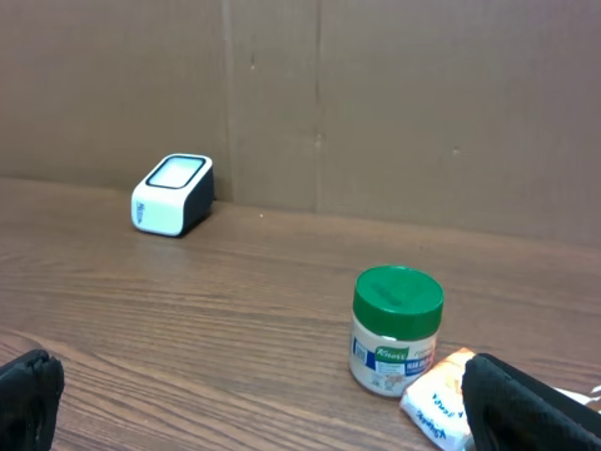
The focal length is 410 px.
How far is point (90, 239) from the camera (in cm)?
58.1
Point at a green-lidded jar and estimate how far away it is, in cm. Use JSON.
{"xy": [396, 328], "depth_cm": 28.8}
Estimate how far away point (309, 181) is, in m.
0.640
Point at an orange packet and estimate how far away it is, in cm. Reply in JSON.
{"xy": [443, 400], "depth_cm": 28.1}
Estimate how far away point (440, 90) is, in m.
0.523
